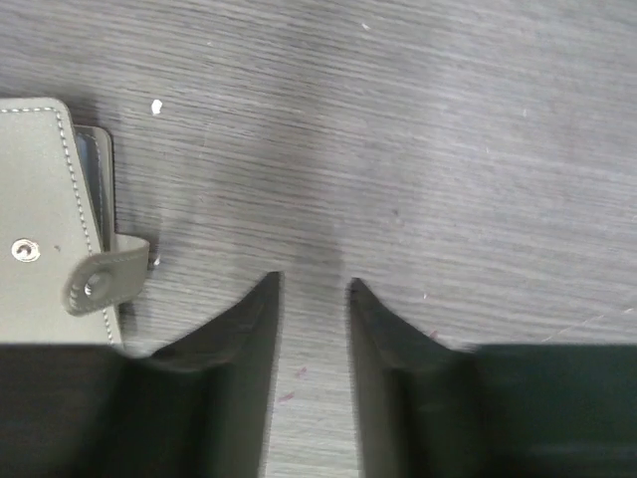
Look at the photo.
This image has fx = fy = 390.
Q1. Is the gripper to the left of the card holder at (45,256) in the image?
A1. No.

